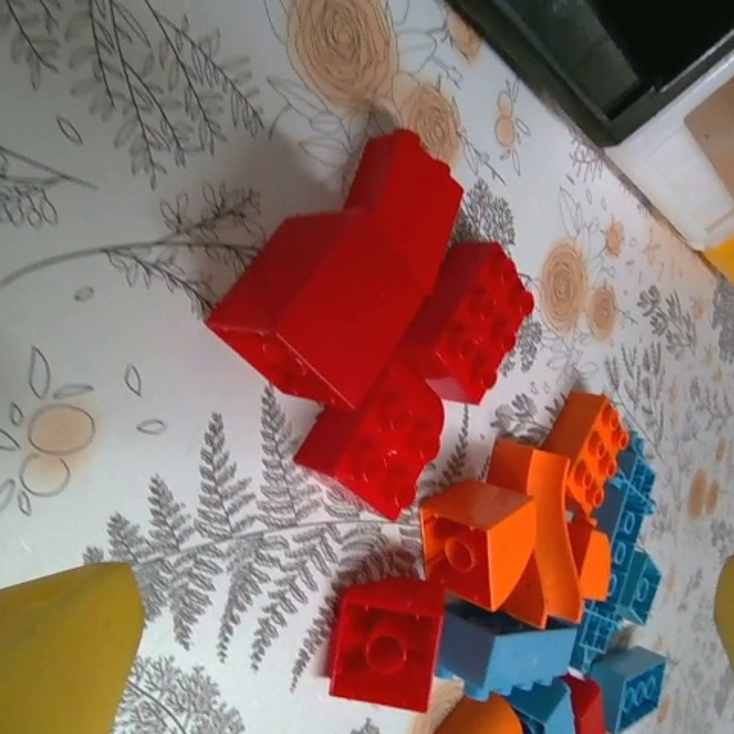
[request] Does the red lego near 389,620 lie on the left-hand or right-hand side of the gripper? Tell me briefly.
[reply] Left!
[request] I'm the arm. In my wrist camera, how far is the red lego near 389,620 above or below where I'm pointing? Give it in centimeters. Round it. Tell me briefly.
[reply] Nudge it 8 cm down.
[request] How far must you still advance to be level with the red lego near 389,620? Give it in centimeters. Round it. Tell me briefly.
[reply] Around 7 cm to go.
